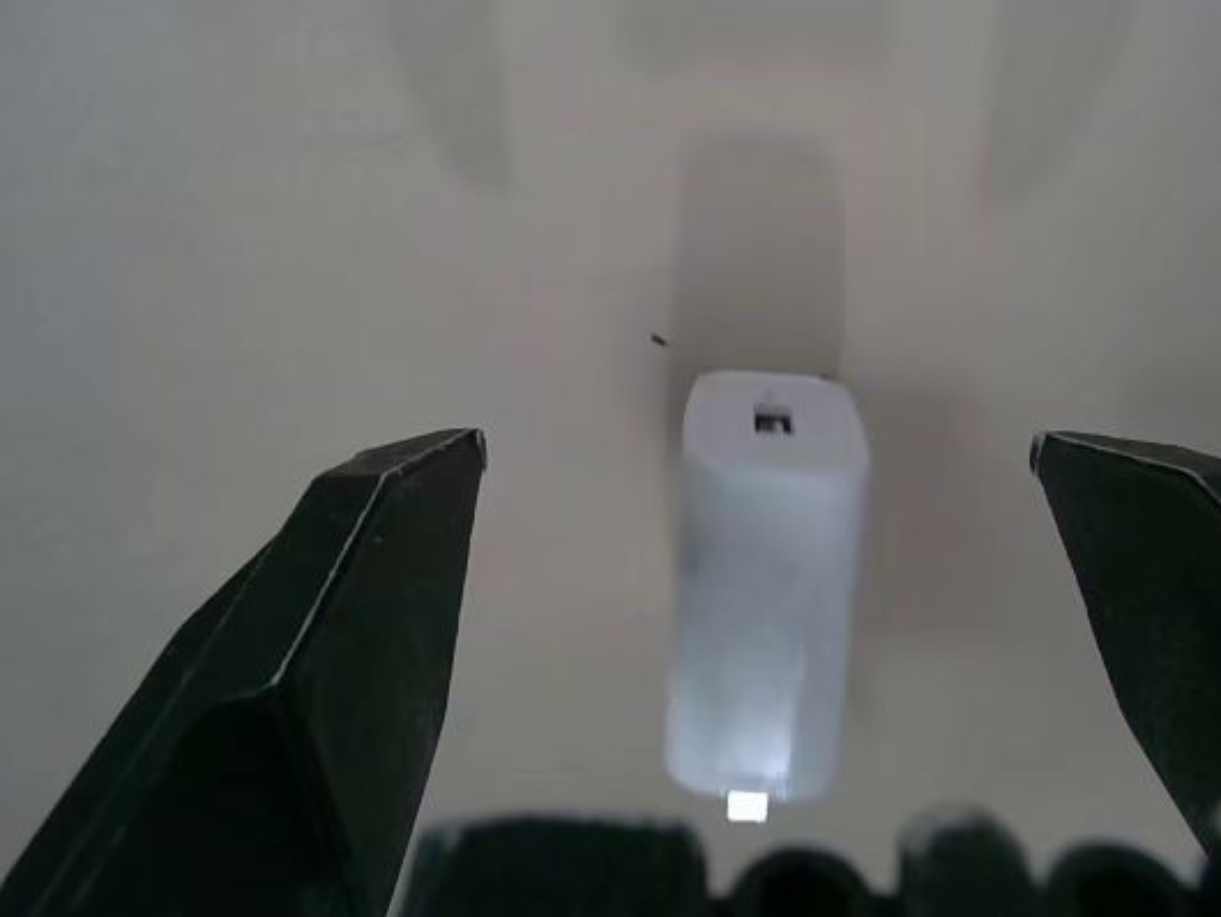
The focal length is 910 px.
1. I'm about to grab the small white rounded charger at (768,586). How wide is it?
Roughly 2.3 cm
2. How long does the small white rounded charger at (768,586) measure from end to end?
Roughly 5.7 cm
